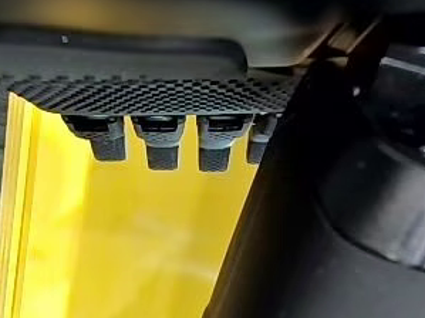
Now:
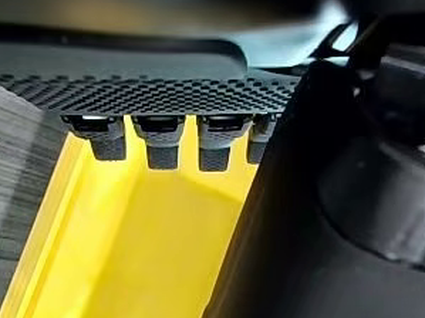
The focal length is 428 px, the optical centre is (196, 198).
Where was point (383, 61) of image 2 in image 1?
on the gripper
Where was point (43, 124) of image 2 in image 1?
out of view
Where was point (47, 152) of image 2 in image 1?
hidden
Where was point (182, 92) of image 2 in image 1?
on the gripper
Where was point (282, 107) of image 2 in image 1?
on the gripper
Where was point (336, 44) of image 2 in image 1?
on the gripper
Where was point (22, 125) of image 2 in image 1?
out of view
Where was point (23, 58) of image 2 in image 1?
on the gripper
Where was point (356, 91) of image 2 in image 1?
on the gripper
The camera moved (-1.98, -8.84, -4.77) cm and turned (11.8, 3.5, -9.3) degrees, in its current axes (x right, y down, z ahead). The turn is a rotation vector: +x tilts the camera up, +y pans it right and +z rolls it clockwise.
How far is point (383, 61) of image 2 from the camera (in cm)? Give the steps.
Same point in image 1: it moves with the camera, so can't triangulate
Estimated depth ≈ 5.4 cm
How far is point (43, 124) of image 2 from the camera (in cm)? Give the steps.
Same point in image 1: out of view, so can't triangulate
Estimated depth ≈ 65.2 cm
